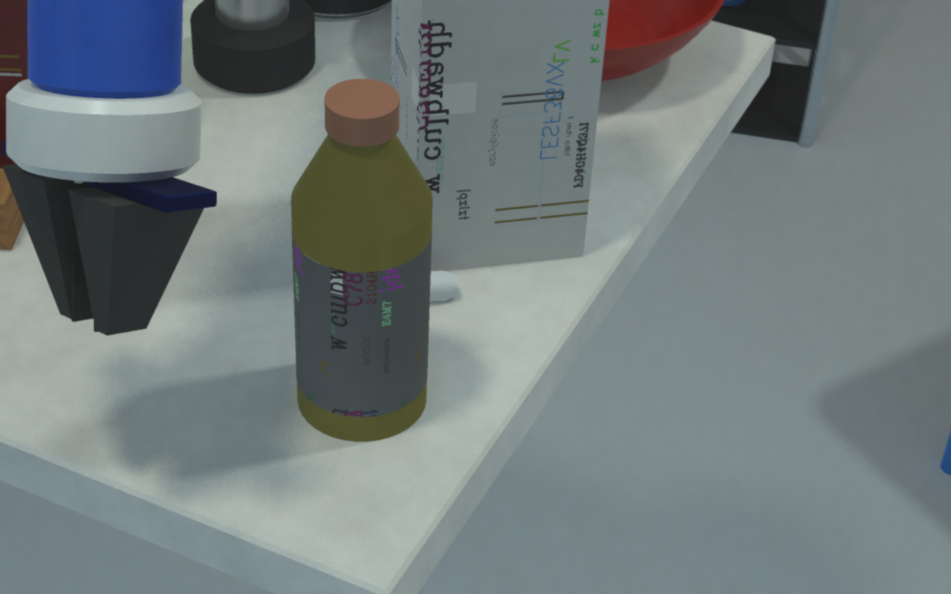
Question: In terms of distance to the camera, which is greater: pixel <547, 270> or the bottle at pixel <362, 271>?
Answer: pixel <547, 270>

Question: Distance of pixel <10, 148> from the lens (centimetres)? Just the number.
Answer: 63.6

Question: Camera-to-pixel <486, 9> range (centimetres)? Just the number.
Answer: 76.9

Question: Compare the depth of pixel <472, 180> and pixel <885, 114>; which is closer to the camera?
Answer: pixel <472, 180>

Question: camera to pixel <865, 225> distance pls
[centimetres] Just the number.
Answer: 236.8

